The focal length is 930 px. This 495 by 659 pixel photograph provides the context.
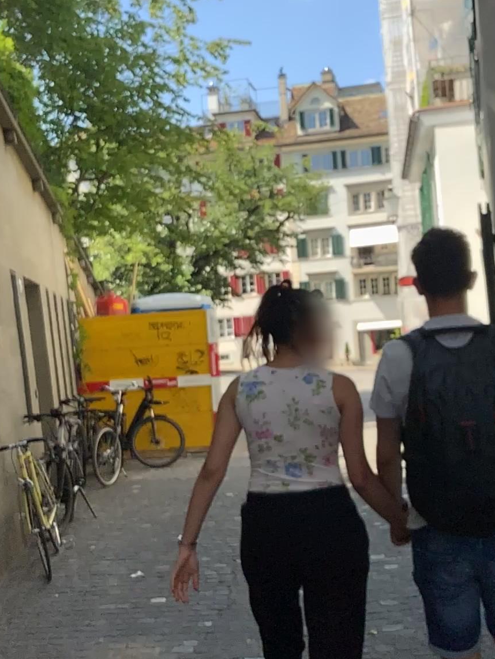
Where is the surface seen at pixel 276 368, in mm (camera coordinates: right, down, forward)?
(89, 119, 2838)

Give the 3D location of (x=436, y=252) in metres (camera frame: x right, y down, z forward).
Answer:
(0.55, -0.23, 2.68)

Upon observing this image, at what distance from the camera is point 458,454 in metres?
2.36

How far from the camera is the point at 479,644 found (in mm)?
2775

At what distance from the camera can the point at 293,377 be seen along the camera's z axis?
2.80 m

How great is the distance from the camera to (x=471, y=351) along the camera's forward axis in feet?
8.22

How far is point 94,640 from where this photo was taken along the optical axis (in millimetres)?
4938

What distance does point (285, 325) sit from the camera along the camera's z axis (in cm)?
283

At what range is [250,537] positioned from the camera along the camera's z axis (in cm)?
282

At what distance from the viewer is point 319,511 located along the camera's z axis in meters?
2.76

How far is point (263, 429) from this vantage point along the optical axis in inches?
109
